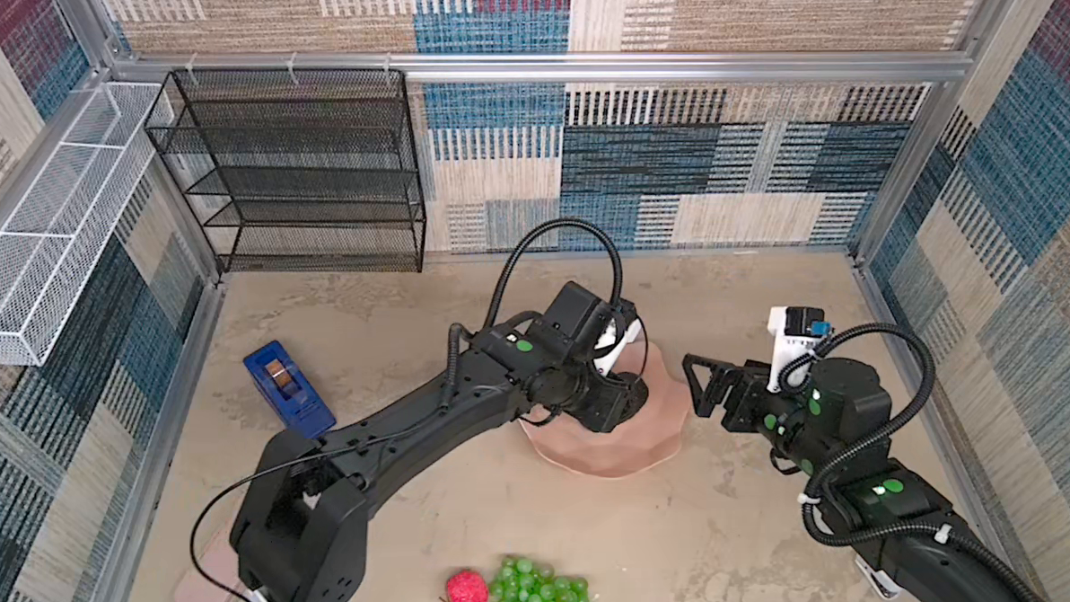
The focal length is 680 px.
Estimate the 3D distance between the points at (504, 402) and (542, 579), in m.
0.33
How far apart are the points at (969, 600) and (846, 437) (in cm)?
14.9
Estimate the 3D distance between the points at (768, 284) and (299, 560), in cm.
96.1
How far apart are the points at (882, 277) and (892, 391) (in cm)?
26.9
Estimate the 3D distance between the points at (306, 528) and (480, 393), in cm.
17.6
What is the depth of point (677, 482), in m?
0.95
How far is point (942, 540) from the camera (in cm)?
53.8
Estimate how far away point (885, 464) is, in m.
0.63
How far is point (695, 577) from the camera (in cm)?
87.2
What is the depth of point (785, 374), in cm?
69.8
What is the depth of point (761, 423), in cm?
71.0
